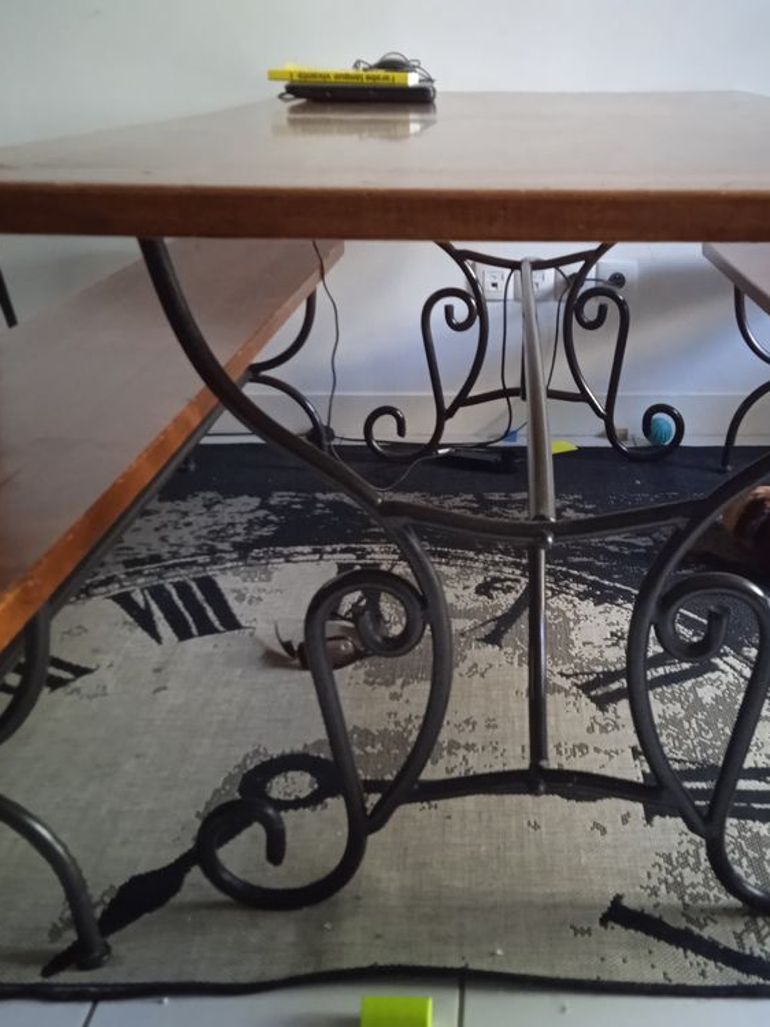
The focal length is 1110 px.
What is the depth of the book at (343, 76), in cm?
190.7
